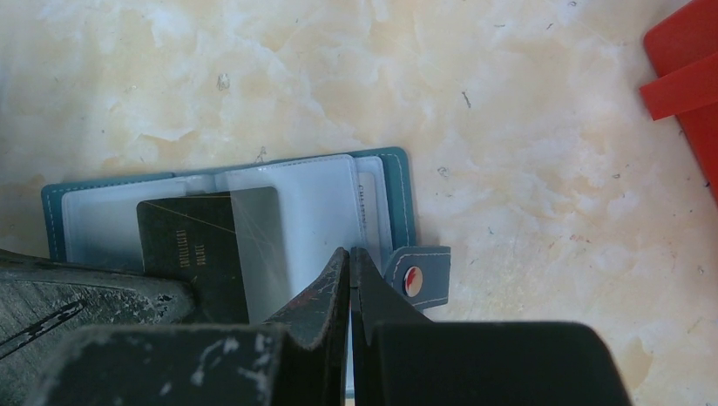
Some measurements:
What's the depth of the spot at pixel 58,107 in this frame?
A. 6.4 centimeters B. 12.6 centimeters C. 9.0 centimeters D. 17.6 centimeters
D. 17.6 centimeters
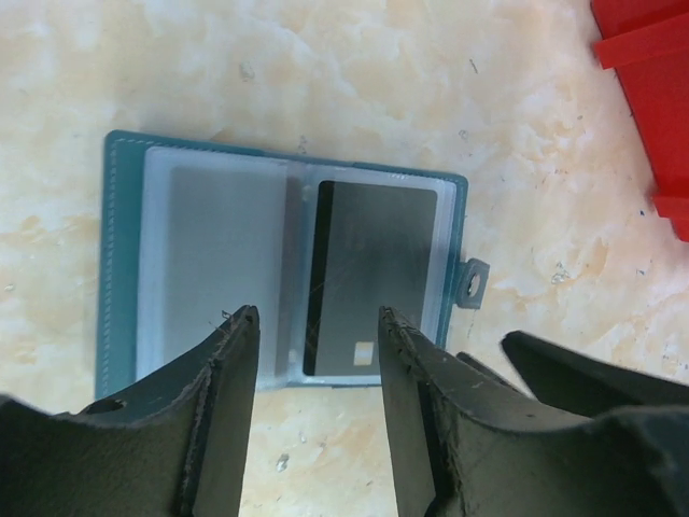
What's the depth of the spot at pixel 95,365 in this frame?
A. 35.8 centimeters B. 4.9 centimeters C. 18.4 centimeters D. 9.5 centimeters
C. 18.4 centimeters
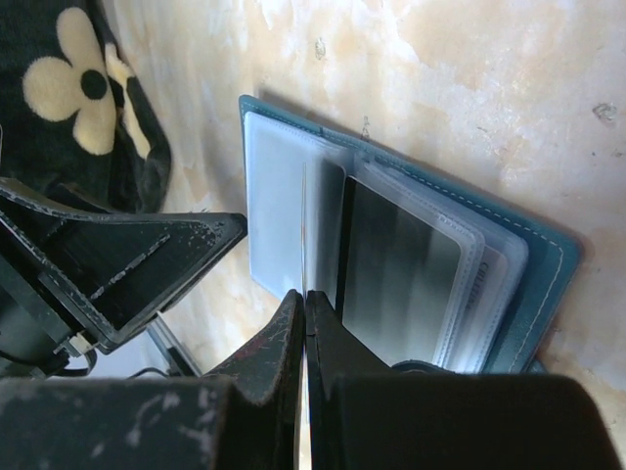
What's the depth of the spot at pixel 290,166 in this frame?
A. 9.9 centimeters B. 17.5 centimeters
B. 17.5 centimeters
